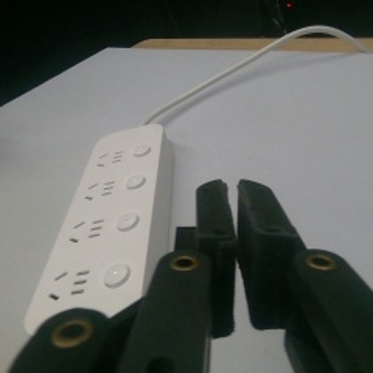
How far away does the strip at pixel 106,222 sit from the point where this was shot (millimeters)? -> 227
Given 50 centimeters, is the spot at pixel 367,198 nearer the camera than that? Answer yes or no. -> yes
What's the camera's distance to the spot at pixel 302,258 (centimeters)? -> 7
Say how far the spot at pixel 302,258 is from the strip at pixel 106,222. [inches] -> 7
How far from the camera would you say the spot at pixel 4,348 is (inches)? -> 8
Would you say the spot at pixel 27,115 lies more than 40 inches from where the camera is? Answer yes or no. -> no
